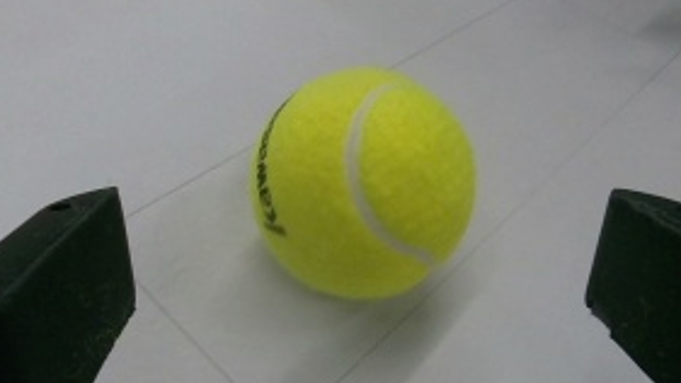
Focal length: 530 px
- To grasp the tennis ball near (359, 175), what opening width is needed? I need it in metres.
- 0.060 metres
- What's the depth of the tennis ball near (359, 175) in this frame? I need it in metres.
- 0.127 metres
